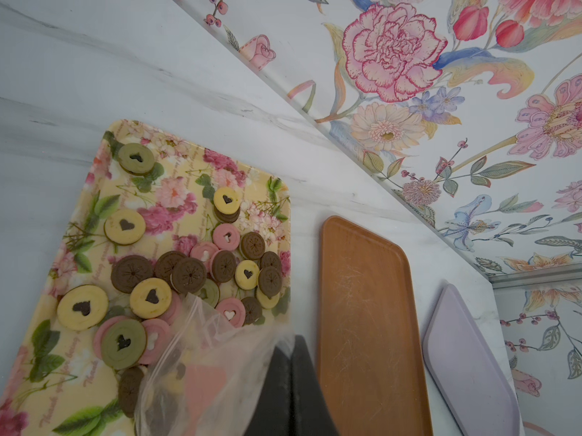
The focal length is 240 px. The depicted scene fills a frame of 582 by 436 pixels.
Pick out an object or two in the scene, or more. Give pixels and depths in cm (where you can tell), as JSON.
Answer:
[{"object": "round cookies", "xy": [180, 279], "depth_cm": 21.8}, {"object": "floral tray", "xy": [173, 158], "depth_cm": 27.0}, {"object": "ziploc bag", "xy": [203, 362]}]

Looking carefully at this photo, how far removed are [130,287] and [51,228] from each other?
7.4 centimetres

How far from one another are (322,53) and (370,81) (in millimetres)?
91

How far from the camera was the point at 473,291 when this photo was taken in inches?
24.94

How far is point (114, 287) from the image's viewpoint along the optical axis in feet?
0.656

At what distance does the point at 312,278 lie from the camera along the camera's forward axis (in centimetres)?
33.5

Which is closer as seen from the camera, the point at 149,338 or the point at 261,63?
the point at 149,338

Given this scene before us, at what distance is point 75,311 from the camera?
0.599 ft

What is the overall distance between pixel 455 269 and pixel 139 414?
67.6cm

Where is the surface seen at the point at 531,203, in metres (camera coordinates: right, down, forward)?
(0.523, -0.029, 0.528)

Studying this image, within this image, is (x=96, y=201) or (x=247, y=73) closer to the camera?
(x=96, y=201)

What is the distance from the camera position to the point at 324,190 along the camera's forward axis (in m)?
0.408

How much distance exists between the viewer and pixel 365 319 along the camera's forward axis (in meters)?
0.366

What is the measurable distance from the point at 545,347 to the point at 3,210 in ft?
3.424

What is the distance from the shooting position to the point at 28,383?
0.162 metres

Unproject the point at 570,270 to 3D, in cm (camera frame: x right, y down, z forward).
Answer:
(74.2, 13.0, 64.9)

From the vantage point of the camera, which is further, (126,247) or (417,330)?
(417,330)

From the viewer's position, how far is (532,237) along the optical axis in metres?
0.606
